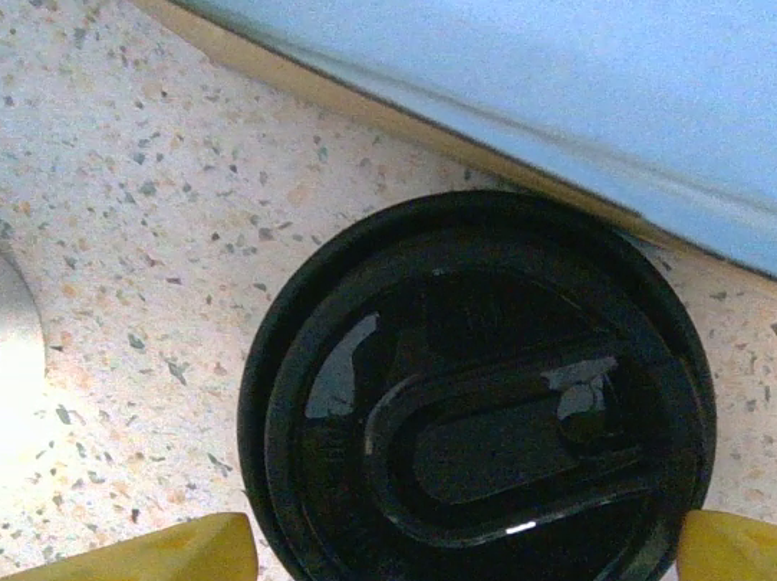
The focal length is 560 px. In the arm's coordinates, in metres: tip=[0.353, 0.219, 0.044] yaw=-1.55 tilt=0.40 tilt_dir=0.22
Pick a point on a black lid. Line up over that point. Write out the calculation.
Black lid: at (477, 428)
Where the gripper would land: (466, 538)
Offset right in the image ≈ 0.002 m
Offset up in the image ≈ 0.019 m
Image right, in the arm's axes = (cos(yaw), sin(yaw)) = (cos(-1.55), sin(-1.55)) = (0.021, -1.000)
Image up, in the arm's axes = (-sin(yaw), cos(yaw)) = (1.000, 0.021)
Move = offset right × image right + offset up × image up = 0.002 × (0.021, -1.000) + 0.019 × (1.000, 0.021) = (0.019, -0.002) m
New position = tip + move = (0.353, 0.219) + (0.019, -0.002) = (0.372, 0.217) m
Length of the move = √(0.019² + (-0.002)²) = 0.019 m
Lined up before moving (within 0.02 m)? 0.019 < 0.02, so yes
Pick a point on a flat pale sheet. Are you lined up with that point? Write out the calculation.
Flat pale sheet: at (642, 98)
Where the gripper would land: (466, 538)
Offset right in the image ≈ 0.028 m
Offset up in the image ≈ 0.070 m
Image right, in the arm's axes = (cos(yaw), sin(yaw)) = (cos(-1.55), sin(-1.55)) = (0.021, -1.000)
Image up, in the arm's axes = (-sin(yaw), cos(yaw)) = (1.000, 0.021)
Move = offset right × image right + offset up × image up = 0.028 × (0.021, -1.000) + 0.070 × (1.000, 0.021) = (0.071, -0.027) m
New position = tip + move = (0.353, 0.219) + (0.071, -0.027) = (0.424, 0.192) m
Length of the move = √(0.071² + (-0.027)²) = 0.076 m
Lined up (within 0.02 m)? 0.076 ≥ 0.02, so no
